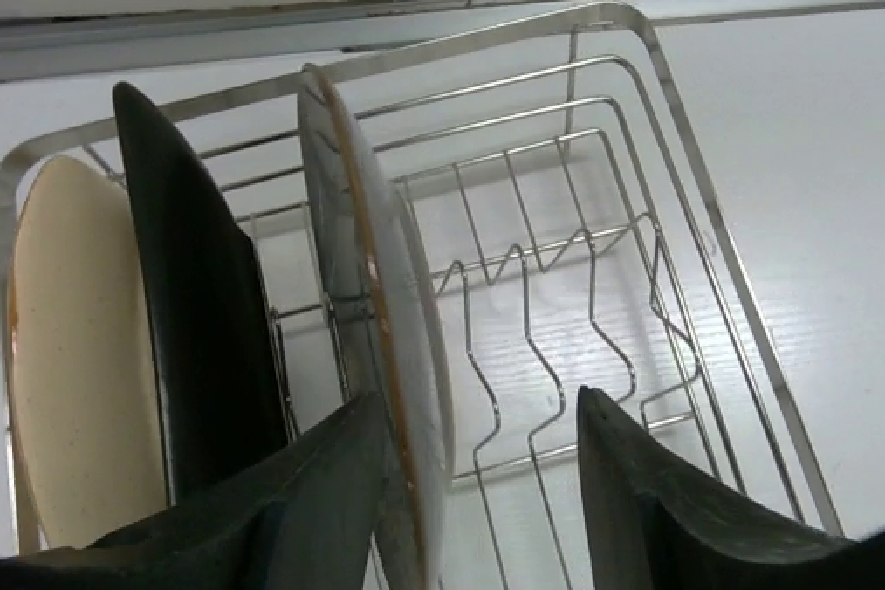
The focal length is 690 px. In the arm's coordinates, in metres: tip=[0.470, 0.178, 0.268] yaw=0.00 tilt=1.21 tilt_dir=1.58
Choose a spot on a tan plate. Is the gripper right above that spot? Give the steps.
Tan plate: pixel (79, 369)
Going straight down, the gripper lands at: (514, 496)
Offset right in the picture: about -0.117 m
Offset up in the picture: about 0.020 m
Picture right, in the arm's axes = (cos(yaw), sin(yaw)) = (cos(0.00), sin(0.00)) = (1.000, 0.000)
Picture up, in the arm's axes = (-sin(yaw), cos(yaw)) = (0.000, 1.000)
Move = offset right * picture right + offset up * picture up = -0.117 * (1.000, 0.000) + 0.020 * (0.000, 1.000) = (-0.117, 0.020) m
Goal = tip + move = (0.470, 0.178) + (-0.117, 0.020) = (0.353, 0.198) m
Length of the move = sqrt((-0.117)^2 + 0.020^2) = 0.119 m
Lined up (within 0.02 m)? 0.119 >= 0.02, so no
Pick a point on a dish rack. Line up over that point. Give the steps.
Dish rack: pixel (533, 138)
Going straight down, the gripper lands at: (514, 496)
Offset right in the picture: about 0.015 m
Offset up in the picture: about 0.213 m
Picture right, in the arm's axes = (cos(yaw), sin(yaw)) = (cos(0.00), sin(0.00)) = (1.000, 0.000)
Picture up, in the arm's axes = (-sin(yaw), cos(yaw)) = (0.000, 1.000)
Move = offset right * picture right + offset up * picture up = 0.015 * (1.000, 0.000) + 0.213 * (0.000, 1.000) = (0.015, 0.213) m
Goal = tip + move = (0.470, 0.178) + (0.015, 0.213) = (0.485, 0.391) m
Length of the move = sqrt(0.015^2 + 0.213^2) = 0.214 m
Already lined up (within 0.02 m)? 0.214 >= 0.02, so no
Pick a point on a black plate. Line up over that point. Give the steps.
Black plate: pixel (224, 421)
Going straight down, the gripper lands at: (514, 496)
Offset right in the picture: about -0.074 m
Offset up in the picture: about 0.005 m
Picture right, in the arm's axes = (cos(yaw), sin(yaw)) = (cos(0.00), sin(0.00)) = (1.000, 0.000)
Picture up, in the arm's axes = (-sin(yaw), cos(yaw)) = (0.000, 1.000)
Move = offset right * picture right + offset up * picture up = -0.074 * (1.000, 0.000) + 0.005 * (0.000, 1.000) = (-0.074, 0.005) m
Goal = tip + move = (0.470, 0.178) + (-0.074, 0.005) = (0.396, 0.183) m
Length of the move = sqrt((-0.074)^2 + 0.005^2) = 0.074 m
Already lined up (within 0.02 m)? 0.074 >= 0.02, so no
